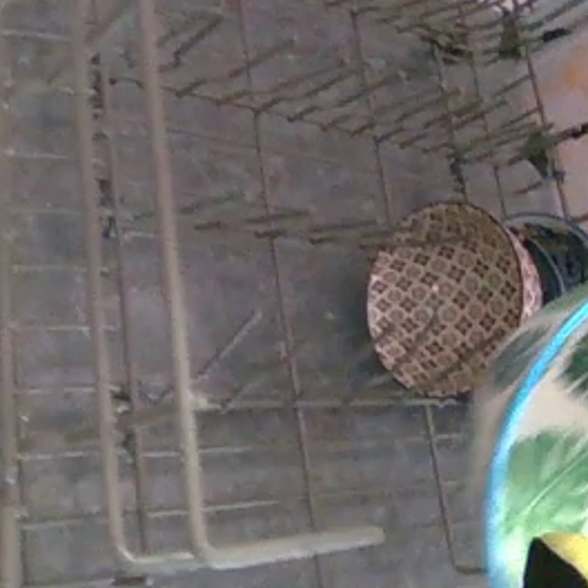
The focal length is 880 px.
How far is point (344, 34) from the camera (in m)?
0.70
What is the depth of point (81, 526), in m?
0.43
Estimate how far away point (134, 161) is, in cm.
52.9
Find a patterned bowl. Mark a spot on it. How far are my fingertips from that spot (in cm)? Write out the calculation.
Where the fingertips would meet: pixel (243, 582), depth ≈ 9.4 cm
Patterned bowl: pixel (453, 283), depth ≈ 55.1 cm
Ahead = object depth - fingertip depth = 55.1 - 9.4 = 45.7 cm
Right of the fingertips ≈ 13.8 cm
Down from the fingertips ≈ -1.9 cm
Total distance = sqrt(ahead^2 + right^2 + down^2) = sqrt(45.7^2 + 13.8^2 + (-1.9)^2) = 47.8 cm
